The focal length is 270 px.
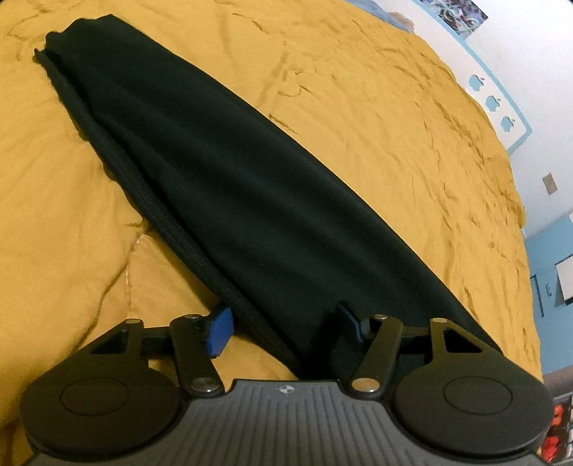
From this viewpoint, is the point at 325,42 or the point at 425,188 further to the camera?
the point at 325,42

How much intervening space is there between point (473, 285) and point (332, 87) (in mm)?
390

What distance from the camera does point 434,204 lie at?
1.299 ft

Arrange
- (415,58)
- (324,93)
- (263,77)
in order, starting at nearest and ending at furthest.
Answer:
(263,77), (324,93), (415,58)

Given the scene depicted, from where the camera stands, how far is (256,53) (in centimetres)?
30.2

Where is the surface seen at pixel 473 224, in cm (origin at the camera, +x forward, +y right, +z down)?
(50.1, 41.2, -2.2)

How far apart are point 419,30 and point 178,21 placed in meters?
1.771

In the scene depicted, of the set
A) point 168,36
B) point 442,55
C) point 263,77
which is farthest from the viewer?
point 442,55

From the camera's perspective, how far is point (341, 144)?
0.308m

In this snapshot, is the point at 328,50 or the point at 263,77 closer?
the point at 263,77

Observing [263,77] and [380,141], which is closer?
[263,77]

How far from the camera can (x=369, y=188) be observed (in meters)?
0.297

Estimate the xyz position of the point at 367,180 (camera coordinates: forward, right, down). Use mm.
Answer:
(302, 92, -60)

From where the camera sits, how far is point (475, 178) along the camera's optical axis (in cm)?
74.0

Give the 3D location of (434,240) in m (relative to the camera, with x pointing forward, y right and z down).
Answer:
(0.335, 0.201, 0.010)

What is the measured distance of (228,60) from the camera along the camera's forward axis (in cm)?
26.0

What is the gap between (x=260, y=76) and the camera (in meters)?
0.283

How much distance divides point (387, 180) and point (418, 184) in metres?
0.101

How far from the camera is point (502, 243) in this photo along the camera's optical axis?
603 mm

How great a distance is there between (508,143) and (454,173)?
151.2 cm

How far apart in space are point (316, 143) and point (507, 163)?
4.894 ft

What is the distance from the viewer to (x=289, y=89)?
0.307 m

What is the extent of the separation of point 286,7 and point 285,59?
0.336 metres
